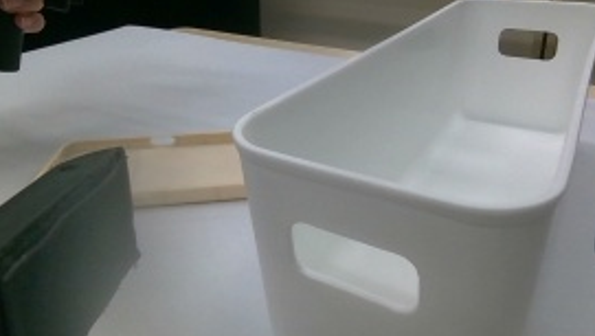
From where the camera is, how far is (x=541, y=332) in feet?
0.664

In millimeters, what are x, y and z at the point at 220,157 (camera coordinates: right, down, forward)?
(-54, -8, 344)

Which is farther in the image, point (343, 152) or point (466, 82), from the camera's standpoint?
point (466, 82)

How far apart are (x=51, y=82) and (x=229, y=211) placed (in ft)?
1.134

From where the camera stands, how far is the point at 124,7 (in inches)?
63.95

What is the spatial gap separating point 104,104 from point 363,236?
38.2 cm

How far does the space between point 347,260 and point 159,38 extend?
0.521 meters

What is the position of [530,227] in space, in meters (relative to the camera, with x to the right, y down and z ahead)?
(0.054, 0.014, 0.109)

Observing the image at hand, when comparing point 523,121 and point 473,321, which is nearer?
point 473,321

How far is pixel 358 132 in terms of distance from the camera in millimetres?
232

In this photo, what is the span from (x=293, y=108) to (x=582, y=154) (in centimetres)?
24.6

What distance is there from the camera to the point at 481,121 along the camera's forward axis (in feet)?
1.200

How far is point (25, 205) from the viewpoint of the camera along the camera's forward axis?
0.224ft

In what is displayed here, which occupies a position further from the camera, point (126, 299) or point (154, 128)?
point (154, 128)

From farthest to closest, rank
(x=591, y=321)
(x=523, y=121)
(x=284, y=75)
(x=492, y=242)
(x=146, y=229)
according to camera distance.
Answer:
(x=284, y=75), (x=523, y=121), (x=146, y=229), (x=591, y=321), (x=492, y=242)

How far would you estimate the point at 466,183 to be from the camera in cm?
29.2

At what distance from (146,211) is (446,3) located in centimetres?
142.3

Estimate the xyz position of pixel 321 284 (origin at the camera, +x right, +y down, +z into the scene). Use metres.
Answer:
(0.008, 0.036, 0.153)

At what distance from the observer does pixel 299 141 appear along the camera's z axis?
19.0cm

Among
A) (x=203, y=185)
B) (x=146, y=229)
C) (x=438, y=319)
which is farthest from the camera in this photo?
(x=203, y=185)

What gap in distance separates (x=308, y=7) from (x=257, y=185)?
174.1 centimetres

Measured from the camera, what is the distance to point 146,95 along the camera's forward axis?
466 millimetres

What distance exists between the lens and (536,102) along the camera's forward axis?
0.343 metres
